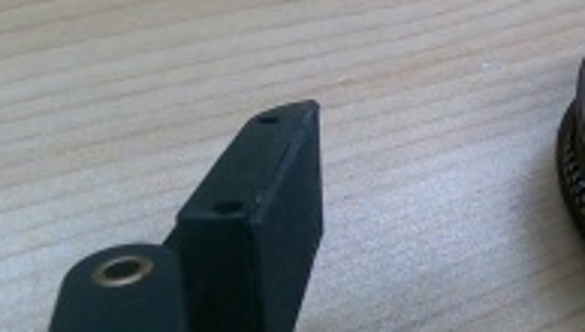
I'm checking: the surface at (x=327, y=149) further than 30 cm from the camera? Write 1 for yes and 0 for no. 0
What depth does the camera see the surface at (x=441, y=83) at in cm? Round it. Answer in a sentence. The surface at (x=441, y=83) lies at roughly 16 cm from the camera.
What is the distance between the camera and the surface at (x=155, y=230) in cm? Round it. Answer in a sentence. Seen from the camera, the surface at (x=155, y=230) lies at a depth of 14 cm.
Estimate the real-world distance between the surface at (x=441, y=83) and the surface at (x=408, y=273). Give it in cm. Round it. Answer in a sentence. The distance from the surface at (x=441, y=83) to the surface at (x=408, y=273) is 5 cm.
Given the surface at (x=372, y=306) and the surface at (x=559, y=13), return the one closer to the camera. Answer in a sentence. For the surface at (x=372, y=306) versus the surface at (x=559, y=13), closer to the camera is the surface at (x=372, y=306).
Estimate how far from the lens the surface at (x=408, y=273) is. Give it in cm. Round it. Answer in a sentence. From the lens, the surface at (x=408, y=273) is about 13 cm away.
